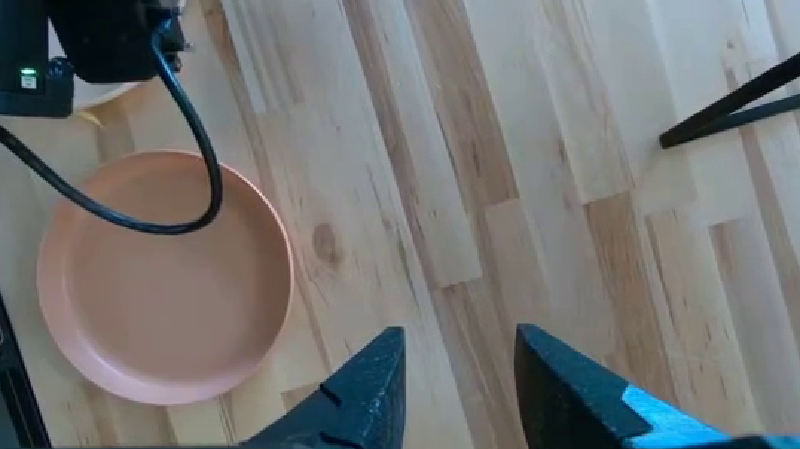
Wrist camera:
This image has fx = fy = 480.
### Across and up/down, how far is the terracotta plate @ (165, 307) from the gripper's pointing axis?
left by 20 centimetres, down by 10 centimetres

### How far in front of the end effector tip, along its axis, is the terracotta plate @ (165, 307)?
approx. 24 centimetres

